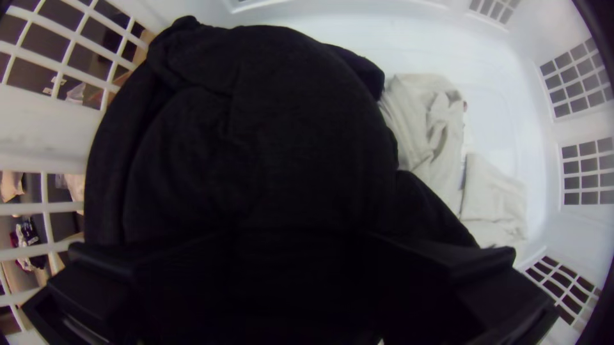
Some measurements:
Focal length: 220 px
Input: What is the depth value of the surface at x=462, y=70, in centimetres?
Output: 15.5 centimetres, roughly.
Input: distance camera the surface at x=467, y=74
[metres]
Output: Close to 0.154 metres.
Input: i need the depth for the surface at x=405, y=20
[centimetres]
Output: It's 15.4 centimetres away.
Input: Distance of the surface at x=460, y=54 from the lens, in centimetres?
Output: The camera is 15.2 centimetres from the surface at x=460, y=54.
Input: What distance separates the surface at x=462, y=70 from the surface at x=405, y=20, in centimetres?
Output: About 7.7 centimetres.
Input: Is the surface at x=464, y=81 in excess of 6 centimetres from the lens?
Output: yes
